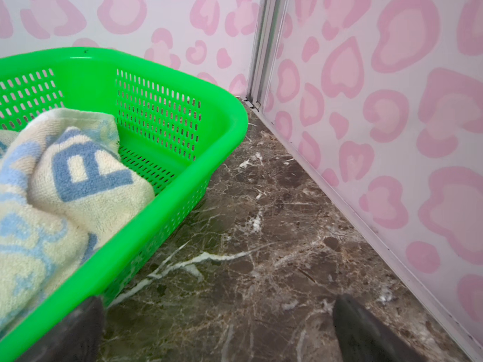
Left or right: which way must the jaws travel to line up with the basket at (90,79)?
left
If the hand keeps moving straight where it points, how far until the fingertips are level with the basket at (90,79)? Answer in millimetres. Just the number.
254
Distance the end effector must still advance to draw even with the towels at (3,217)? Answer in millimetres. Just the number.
44
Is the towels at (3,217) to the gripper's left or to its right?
left
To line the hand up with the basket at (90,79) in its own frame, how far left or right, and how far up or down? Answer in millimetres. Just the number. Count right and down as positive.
-156, -53
